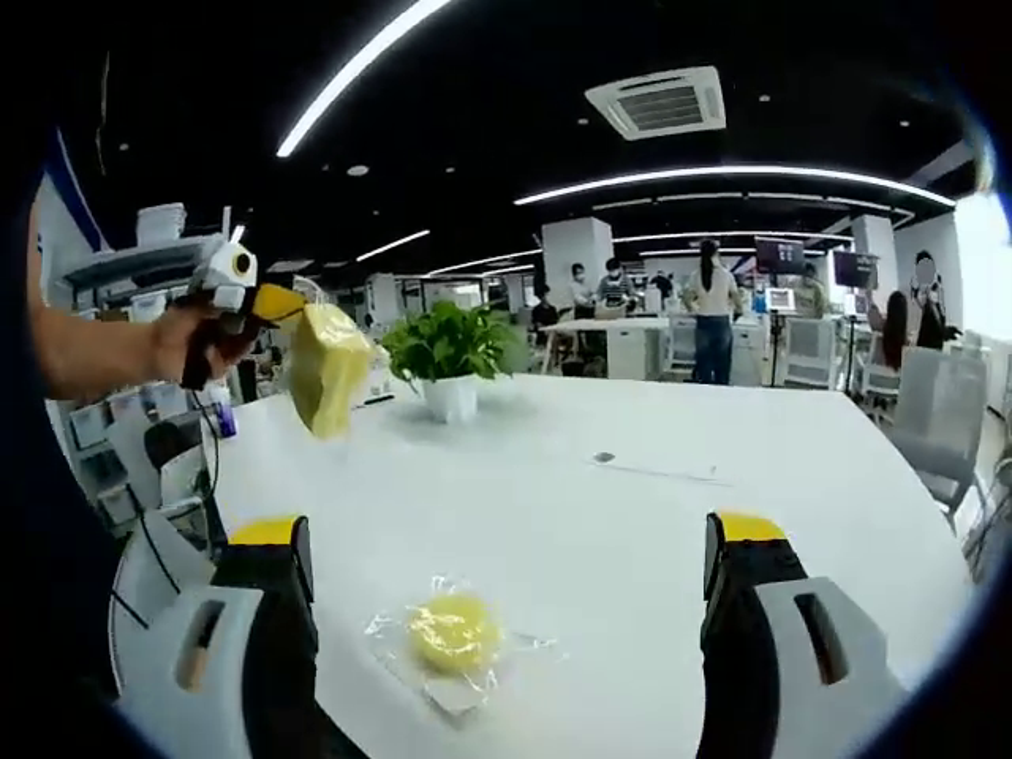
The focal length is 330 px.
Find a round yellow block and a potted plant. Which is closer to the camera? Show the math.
Round yellow block: pixel (454, 633), depth: about 22.0 cm
Potted plant: pixel (448, 347), depth: about 80.0 cm
Compare the depths: 22.0 < 80.0
Answer: round yellow block
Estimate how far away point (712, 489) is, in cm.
43.6
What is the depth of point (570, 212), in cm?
524.1
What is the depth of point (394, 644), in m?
0.234
